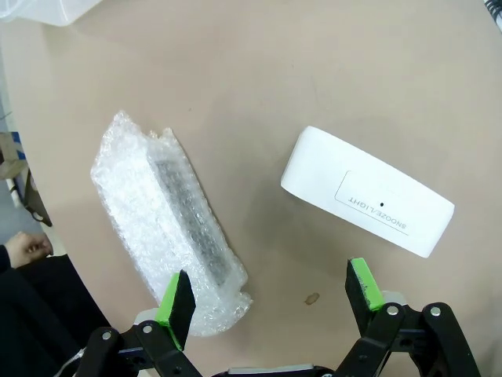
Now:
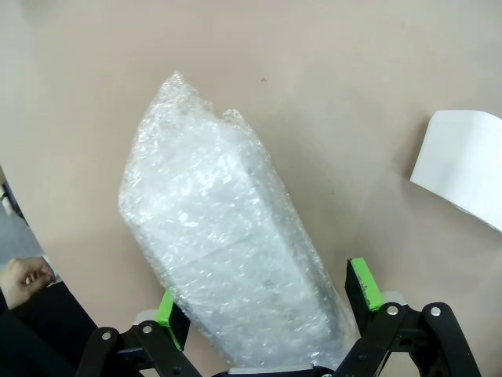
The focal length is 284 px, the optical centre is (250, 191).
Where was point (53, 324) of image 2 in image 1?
[46, 282]
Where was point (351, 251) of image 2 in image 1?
[245, 230]
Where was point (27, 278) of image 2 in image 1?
[29, 248]
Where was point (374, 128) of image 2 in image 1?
[261, 144]
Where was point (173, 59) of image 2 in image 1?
[139, 96]
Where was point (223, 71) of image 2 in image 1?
[167, 106]
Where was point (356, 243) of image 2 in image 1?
[248, 224]
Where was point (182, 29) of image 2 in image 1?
[146, 77]
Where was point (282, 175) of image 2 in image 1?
[198, 173]
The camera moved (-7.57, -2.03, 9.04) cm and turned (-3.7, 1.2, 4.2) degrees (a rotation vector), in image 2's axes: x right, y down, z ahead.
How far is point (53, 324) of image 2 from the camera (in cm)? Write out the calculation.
Same point in image 1: (46, 282)
Lens distortion: too large to triangulate
Depth ~ 26.7 cm
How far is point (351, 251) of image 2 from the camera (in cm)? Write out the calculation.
Same point in image 1: (245, 230)
Lens distortion: too large to triangulate
Depth ~ 17.8 cm
